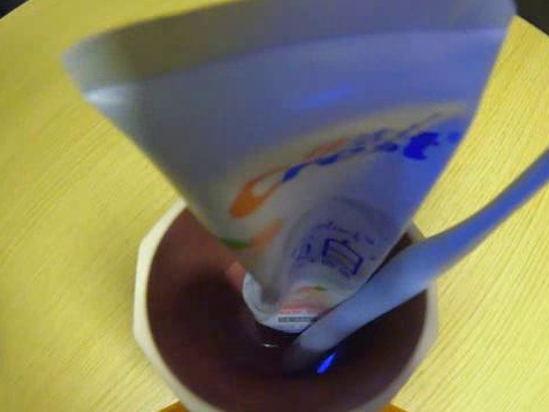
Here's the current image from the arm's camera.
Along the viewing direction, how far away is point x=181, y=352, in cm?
about 9.4 cm
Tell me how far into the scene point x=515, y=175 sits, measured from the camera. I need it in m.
about 0.208 m
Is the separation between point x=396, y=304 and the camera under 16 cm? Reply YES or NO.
YES
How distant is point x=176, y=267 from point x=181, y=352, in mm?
about 28 mm
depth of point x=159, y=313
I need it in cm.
about 9.2 cm
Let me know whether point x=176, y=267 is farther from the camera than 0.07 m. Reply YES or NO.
YES
